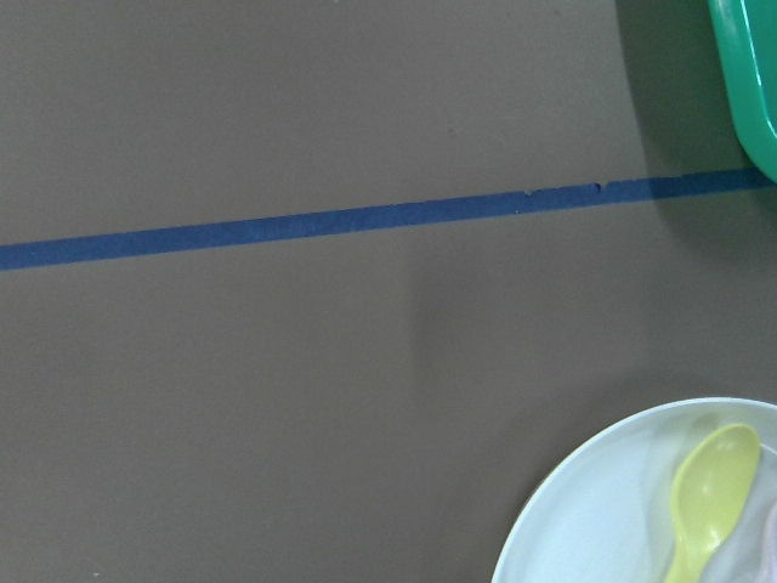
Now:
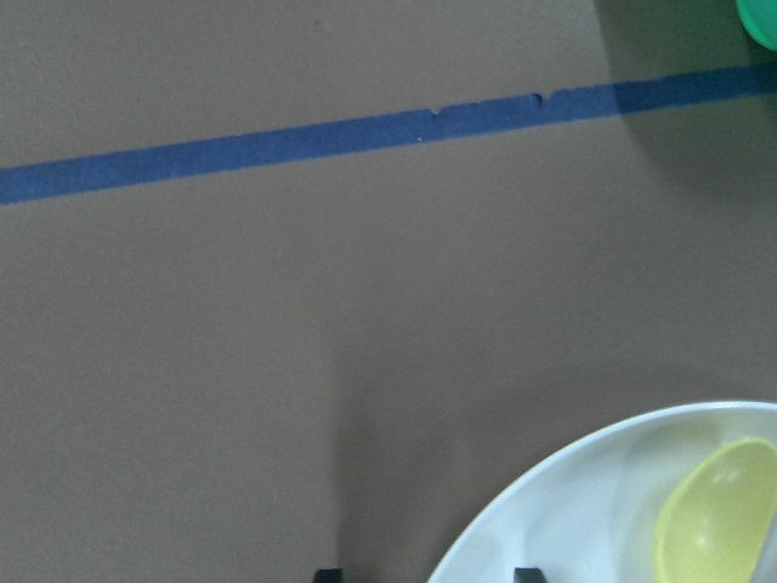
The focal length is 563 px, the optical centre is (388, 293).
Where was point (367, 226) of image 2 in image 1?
[479, 269]
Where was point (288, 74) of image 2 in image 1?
[429, 164]
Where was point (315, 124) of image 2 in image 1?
[446, 199]
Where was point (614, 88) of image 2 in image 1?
[650, 181]
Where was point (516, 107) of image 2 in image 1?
[583, 192]
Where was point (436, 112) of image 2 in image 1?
[528, 194]
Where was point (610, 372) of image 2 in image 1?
[641, 376]
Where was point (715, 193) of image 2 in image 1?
[717, 256]
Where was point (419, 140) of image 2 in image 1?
[516, 212]
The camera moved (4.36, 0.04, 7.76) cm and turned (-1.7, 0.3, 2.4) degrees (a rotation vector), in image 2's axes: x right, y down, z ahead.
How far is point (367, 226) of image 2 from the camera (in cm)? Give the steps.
Match in image 1: (479, 269)
Lens distortion: small
With the camera's turn undone = (479, 269) rotated by (1.7, -0.3, -2.4) degrees = (475, 249)
Disparity in x = 475 - 367 = 108 px
Pixels from centre = 475 - 388 = 87 px
Depth = (focal length · move right - pixels from centre · move ahead) / disparity = (563 · 4.36 - 87 · 7.76) / 108 = (2454.68 - 675.12) / 108 = 1779.56 / 108 = 16.5 cm
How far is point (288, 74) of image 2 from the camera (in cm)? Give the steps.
Match in image 1: (429, 164)
Lens distortion: small
With the camera's turn undone = (429, 164) rotated by (1.7, -0.3, -2.4) degrees = (421, 145)
Disparity in x = 421 - 288 = 133 px
Pixels from centre = 421 - 388 = 33 px
Depth = (focal length · move right - pixels from centre · move ahead) / disparity = (563 · 4.36 - 33 · 7.76) / 133 = (2454.68 - 256.08) / 133 = 2198.6 / 133 = 16.5 cm
